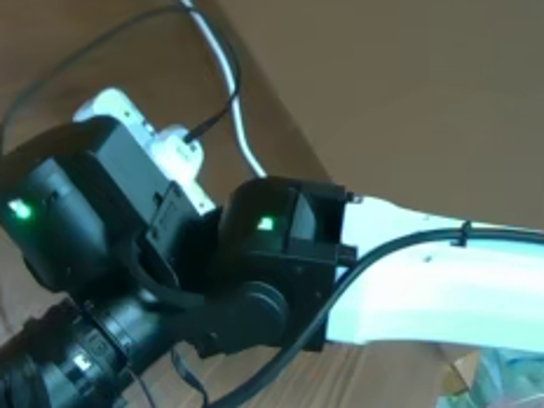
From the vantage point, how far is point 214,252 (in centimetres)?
37.0

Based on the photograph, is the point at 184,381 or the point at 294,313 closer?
the point at 294,313

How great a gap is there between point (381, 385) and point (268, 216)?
575 mm

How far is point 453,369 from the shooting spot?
108.5 centimetres

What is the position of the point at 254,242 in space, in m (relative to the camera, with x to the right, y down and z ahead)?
(-0.006, 0.017, 0.358)

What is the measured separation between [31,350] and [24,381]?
0.979 feet

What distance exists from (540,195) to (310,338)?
688mm

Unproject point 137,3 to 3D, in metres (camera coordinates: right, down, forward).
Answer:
(-0.144, -0.222, 0.865)

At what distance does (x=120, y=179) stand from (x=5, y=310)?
229 mm

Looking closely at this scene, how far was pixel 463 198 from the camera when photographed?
1002 millimetres

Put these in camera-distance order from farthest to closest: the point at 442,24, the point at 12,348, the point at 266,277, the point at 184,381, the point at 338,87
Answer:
the point at 338,87
the point at 442,24
the point at 184,381
the point at 12,348
the point at 266,277

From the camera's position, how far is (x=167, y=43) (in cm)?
87.4

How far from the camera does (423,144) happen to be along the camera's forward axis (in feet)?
3.271

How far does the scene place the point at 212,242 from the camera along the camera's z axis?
16.14 inches

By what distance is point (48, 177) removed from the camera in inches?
14.08

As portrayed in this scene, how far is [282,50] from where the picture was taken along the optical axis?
1.027 metres

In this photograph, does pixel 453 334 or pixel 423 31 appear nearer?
pixel 453 334

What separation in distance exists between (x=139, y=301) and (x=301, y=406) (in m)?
0.412

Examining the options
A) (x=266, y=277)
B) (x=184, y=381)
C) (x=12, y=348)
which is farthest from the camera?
(x=184, y=381)

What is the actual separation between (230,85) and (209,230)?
54.3cm

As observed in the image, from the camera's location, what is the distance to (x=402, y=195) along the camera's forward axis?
3.383 ft

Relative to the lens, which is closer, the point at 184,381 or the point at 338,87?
the point at 184,381

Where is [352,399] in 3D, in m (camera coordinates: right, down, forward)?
(0.090, 0.208, 0.835)
